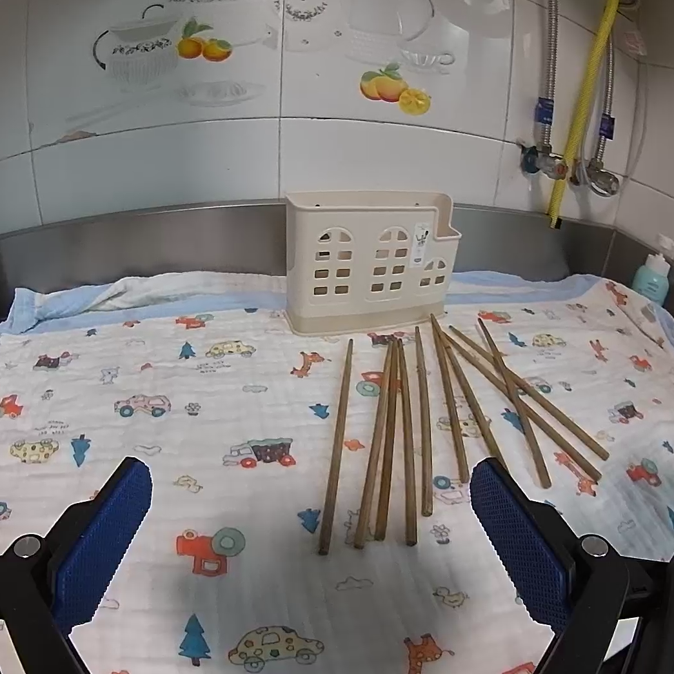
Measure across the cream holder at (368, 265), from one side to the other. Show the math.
True size ≈ 15.3 cm
Edge pixels: (372, 192), (374, 327)
Size in the image = sqrt((374 - 372)^2 + (327 - 192)^2) = 135 px
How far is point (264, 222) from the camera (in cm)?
47.6
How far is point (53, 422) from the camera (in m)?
0.300
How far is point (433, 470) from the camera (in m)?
0.283
